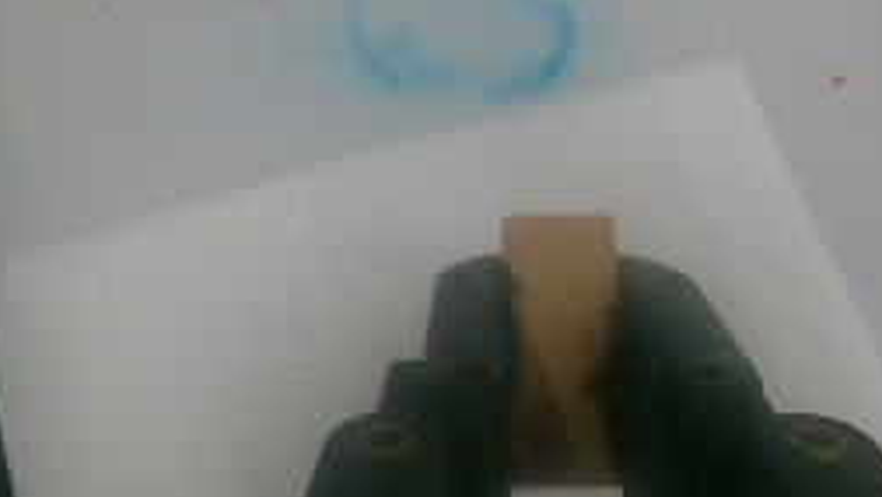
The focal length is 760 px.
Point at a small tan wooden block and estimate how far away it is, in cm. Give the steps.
Location: (554, 246)
Endpoints: (558, 218), (558, 484)
Apparent span = 484 − 218 = 266 px
True span ≈ 3.6 cm
Distance from the camera = focal length × true span ÷ apparent span = 760 × 3.6 ÷ 266 = 10.3 cm
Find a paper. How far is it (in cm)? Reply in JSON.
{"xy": [204, 323], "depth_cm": 13.8}
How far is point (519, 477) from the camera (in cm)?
9.6
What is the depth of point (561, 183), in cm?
15.5
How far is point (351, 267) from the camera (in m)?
0.144
